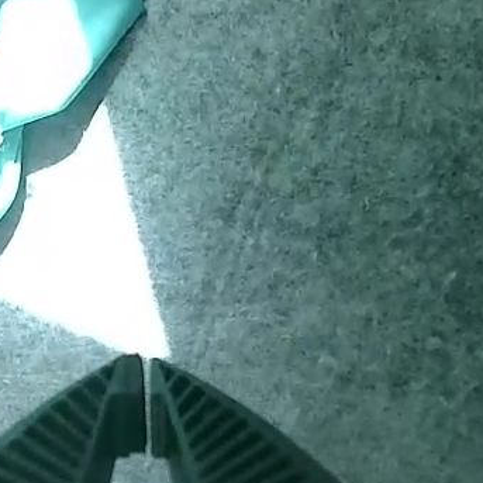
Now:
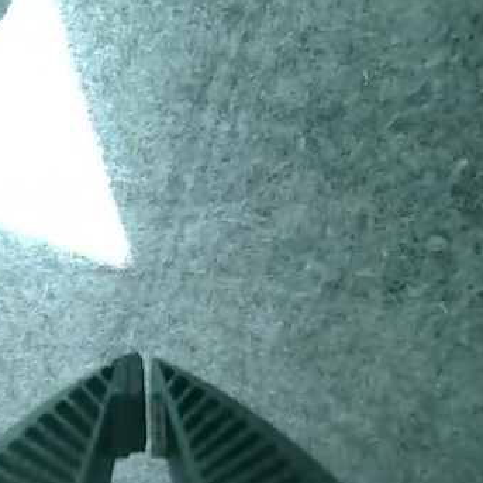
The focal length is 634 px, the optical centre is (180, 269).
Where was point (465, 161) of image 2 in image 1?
[454, 273]
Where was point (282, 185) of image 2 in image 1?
[298, 290]
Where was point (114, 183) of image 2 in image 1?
[156, 285]
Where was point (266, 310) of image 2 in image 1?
[285, 398]
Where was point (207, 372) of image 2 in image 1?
hidden
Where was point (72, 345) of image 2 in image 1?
hidden
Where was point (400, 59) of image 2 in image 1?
[396, 190]
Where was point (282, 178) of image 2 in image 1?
[298, 284]
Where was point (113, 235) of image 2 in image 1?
[153, 329]
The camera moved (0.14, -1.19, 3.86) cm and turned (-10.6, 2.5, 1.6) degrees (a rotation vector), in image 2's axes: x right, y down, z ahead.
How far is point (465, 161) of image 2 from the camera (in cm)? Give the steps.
Same point in image 1: (454, 273)
Lens distortion: small
Without the rotation = (454, 273) rotated by (10.6, -2.5, -1.6) degrees = (424, 148)
Shift in x = 424 − 465 = -41 px
Pixels from centre = 424 − 180 = 244 px
Depth = (focal length × move right − pixels from centre × move ahead) / shift = (634 × 0.14 − 244 × 3.86) / (-41) = (88.76 − 941.84) / (-41) = -853.08 / (-41) = 20.8 cm
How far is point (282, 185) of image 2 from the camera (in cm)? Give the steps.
Same point in image 1: (298, 290)
Lens distortion: small
Without the rotation = (298, 290) rotated by (10.6, -2.5, -1.6) degrees = (270, 169)
Shift in y = 169 − 185 = -16 px
Pixels from centre = 169 − 269 = -100 px
Depth = (focal length × move down − pixels from centre × move ahead) / shift = (634 × (-1.19) − (-100) × 3.86) / (-16) = (-754.46 − (-386)) / (-16) = -368.46 / (-16) = 23.0 cm
